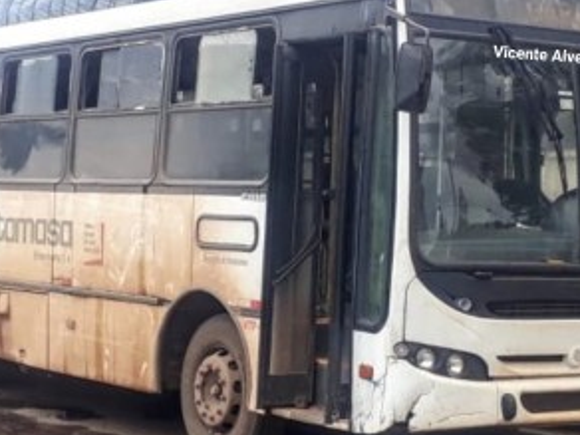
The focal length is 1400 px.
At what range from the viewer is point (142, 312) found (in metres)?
9.61

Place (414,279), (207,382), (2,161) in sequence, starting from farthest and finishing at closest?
(2,161)
(207,382)
(414,279)

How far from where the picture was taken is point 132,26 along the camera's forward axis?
1002cm

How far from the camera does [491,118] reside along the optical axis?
26.0 ft

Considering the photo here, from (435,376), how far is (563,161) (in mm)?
1482

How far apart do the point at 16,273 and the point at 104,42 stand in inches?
82.6

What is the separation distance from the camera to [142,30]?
390 inches

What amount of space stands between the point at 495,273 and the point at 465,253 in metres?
0.20

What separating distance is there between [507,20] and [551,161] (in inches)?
33.4

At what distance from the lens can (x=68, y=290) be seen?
10504mm

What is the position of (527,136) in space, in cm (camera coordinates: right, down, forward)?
(135, -46, 798)

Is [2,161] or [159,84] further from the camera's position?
[2,161]

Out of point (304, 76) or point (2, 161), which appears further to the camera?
point (2, 161)

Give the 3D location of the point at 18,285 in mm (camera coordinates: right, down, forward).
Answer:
(-2164, 539, 11115)

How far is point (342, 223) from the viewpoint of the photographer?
808cm

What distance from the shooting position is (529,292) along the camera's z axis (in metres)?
7.86

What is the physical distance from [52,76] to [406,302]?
4.41 metres

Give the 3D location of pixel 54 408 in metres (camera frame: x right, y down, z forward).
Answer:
(-1.94, 1.57, 11.45)

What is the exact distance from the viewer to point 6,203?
1133cm

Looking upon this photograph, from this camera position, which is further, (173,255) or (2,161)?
(2,161)

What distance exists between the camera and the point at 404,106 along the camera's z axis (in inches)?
294

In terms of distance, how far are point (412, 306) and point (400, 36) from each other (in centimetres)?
149

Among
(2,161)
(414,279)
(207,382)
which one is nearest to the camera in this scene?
(414,279)
